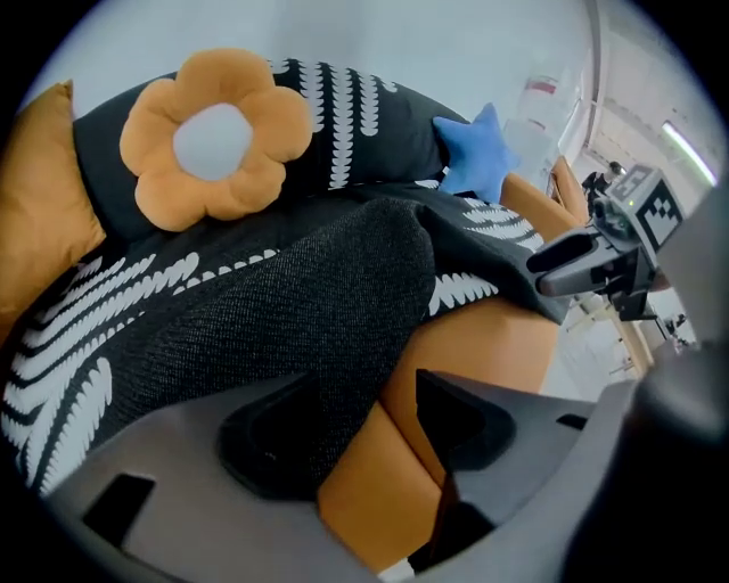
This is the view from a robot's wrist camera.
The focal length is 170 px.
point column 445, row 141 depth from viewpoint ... 0.397 m
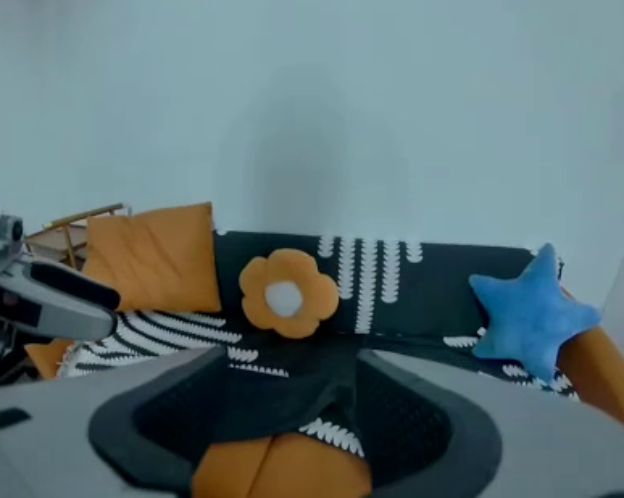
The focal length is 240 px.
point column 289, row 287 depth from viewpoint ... 0.716 m
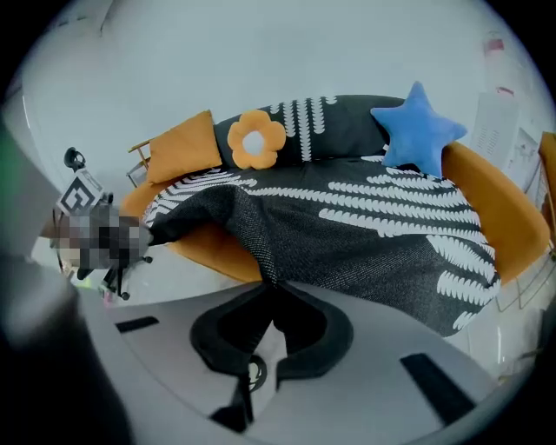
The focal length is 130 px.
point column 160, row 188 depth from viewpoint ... 0.667 m
